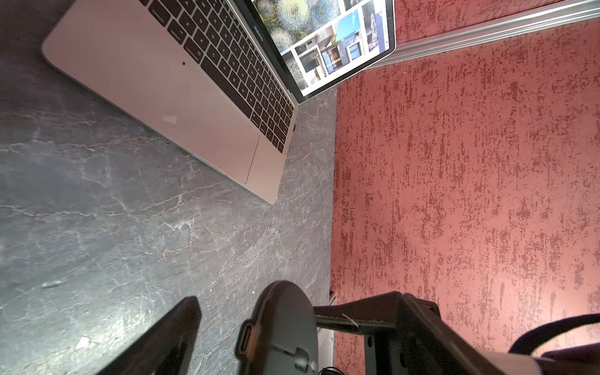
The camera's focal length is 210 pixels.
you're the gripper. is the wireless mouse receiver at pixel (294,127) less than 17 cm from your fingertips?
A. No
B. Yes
A
